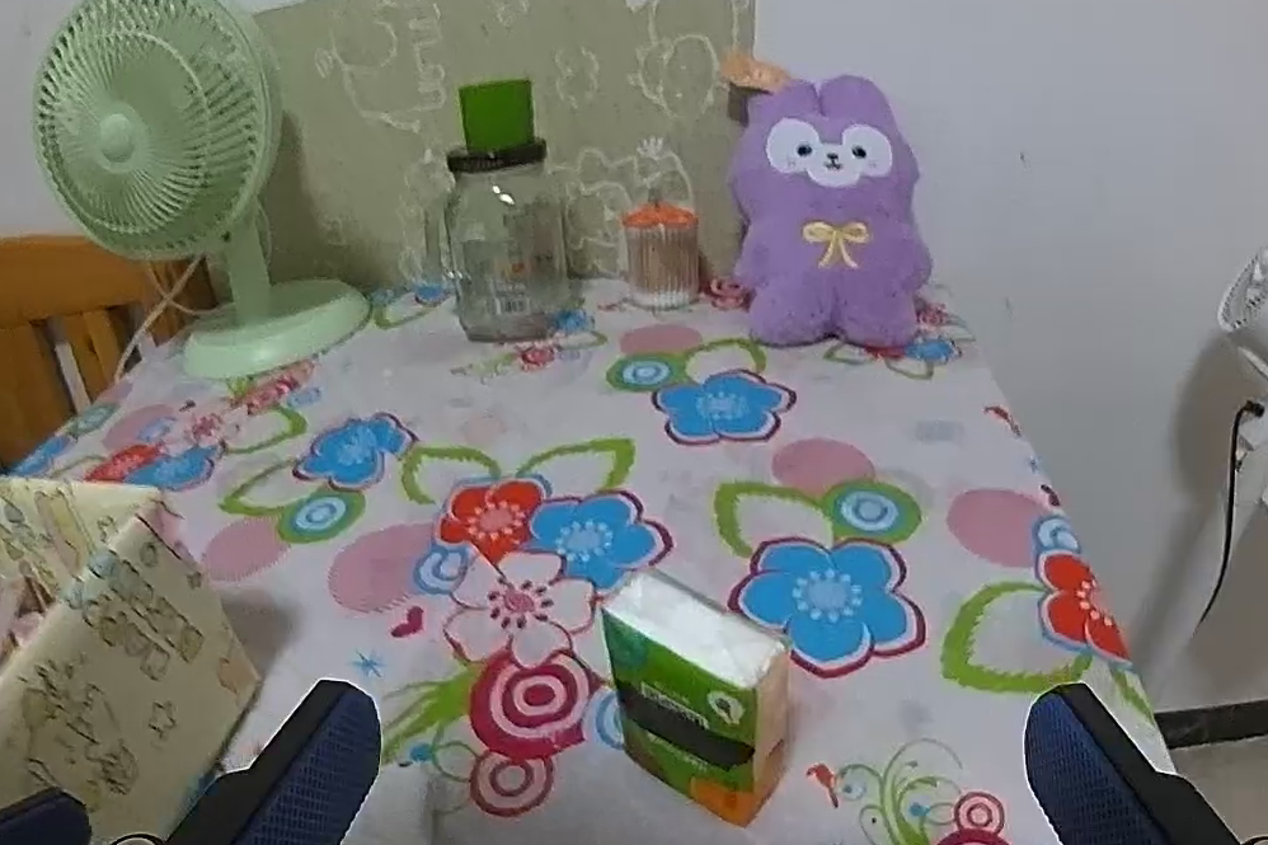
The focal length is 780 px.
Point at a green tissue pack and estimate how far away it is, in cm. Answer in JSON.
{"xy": [696, 689], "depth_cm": 20.0}
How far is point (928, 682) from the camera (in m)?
0.275
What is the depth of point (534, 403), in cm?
47.0
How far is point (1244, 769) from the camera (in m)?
0.947
